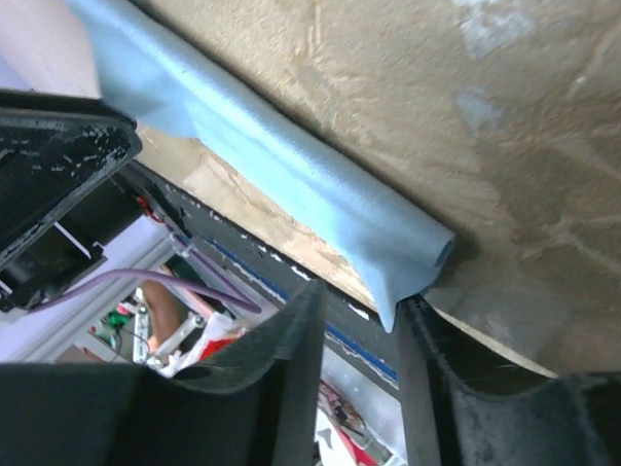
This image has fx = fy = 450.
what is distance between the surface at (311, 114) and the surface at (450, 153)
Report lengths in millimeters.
41 millimeters

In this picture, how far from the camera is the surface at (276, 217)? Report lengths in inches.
8.0 inches

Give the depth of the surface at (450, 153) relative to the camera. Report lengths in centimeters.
8.0 centimeters

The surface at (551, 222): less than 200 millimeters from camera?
Yep

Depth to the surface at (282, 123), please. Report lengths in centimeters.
11.4 centimeters

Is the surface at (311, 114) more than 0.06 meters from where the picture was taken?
Yep

